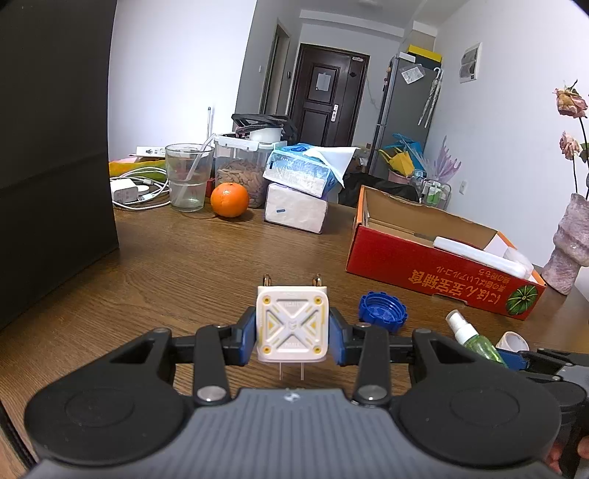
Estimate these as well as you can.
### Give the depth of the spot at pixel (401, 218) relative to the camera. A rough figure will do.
0.53 metres

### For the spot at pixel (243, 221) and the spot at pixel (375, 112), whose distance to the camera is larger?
the spot at pixel (375, 112)

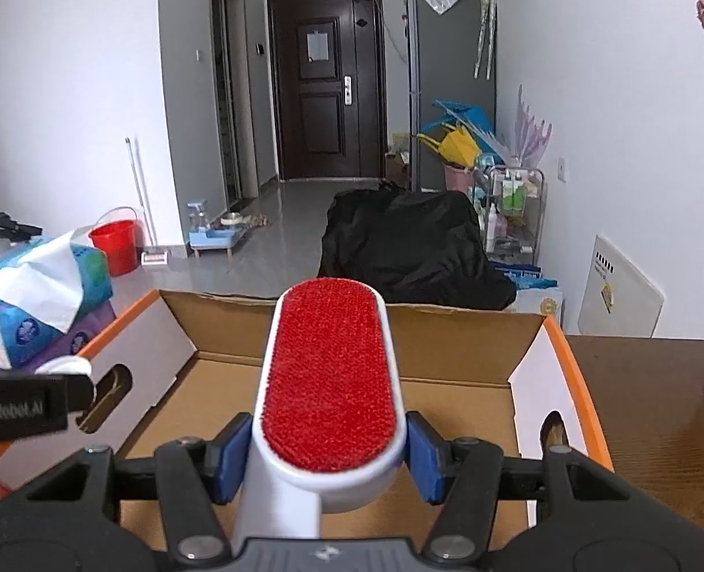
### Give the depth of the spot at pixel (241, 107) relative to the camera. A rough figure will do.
3.54 metres

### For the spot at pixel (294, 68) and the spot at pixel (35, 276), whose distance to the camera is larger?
the spot at pixel (294, 68)

